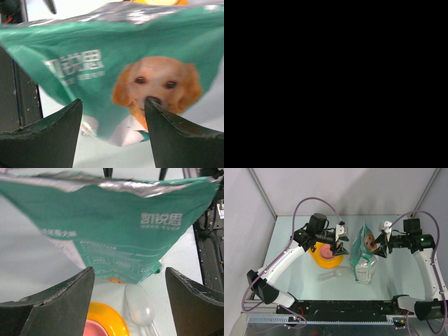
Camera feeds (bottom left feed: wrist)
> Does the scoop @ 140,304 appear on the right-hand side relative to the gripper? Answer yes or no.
Yes.
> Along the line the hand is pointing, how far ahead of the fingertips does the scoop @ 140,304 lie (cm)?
6.9 cm forward.
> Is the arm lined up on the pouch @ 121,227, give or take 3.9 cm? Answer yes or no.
Yes.
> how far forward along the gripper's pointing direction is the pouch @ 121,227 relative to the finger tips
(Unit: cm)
4.5 cm ahead.
